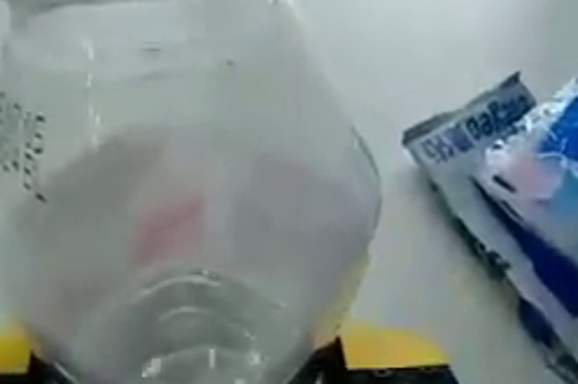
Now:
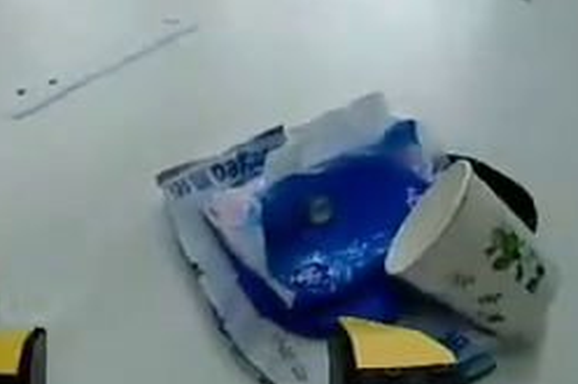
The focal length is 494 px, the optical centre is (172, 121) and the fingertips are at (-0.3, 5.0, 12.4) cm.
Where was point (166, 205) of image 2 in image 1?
[423, 172]
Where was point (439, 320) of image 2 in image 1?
out of view
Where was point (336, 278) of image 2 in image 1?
out of view
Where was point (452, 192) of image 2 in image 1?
out of view
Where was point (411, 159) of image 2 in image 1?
out of view
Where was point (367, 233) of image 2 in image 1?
out of view
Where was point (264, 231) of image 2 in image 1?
out of view
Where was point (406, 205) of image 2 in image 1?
out of view
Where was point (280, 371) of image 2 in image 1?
out of view
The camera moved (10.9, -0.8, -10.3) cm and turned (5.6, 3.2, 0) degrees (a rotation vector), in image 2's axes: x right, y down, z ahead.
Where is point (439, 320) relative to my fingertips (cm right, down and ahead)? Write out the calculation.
Match in image 1: out of view, so can't triangulate
Depth by eye ≈ 22.4 cm
Right of the camera ≈ 14.4 cm
Down from the camera ≈ 10.8 cm
From the fingertips = (right, down, depth) − fingertips = (14.4, 10.8, 22.4) − (-0.3, 5.0, 12.4) = (14.7, 5.8, 10.0) cm
Between the fingers? no
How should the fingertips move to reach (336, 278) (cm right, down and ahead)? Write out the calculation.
Match in image 1: out of view, so can't triangulate
Depth by eye ≈ 23.9 cm
Right of the camera ≈ 8.6 cm
Down from the camera ≈ 8.2 cm
From the fingertips = (right, down, depth) − fingertips = (8.6, 8.2, 23.9) − (-0.3, 5.0, 12.4) = (8.9, 3.2, 11.5) cm
Between the fingers? no
